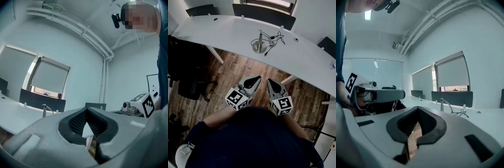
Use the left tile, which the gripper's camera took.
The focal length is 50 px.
How far are the desk lamp at (x=44, y=110) and pixel (x=72, y=101) from each other? Round it.

Roughly 0.7 metres.

what's the real distance pixel (x=94, y=48) to pixel (x=79, y=68)
Round it.

approx 1.2 metres

Distance from camera: which is greater, the desk lamp at (x=44, y=110) or pixel (x=94, y=48)?

Looks like pixel (x=94, y=48).

Give me the direct distance from pixel (x=91, y=66) to pixel (x=90, y=41). Round it.

~0.9 metres

Depth-wise, which is further back, pixel (x=90, y=41) or pixel (x=99, y=63)?

Pixel (x=99, y=63) sits farther back.

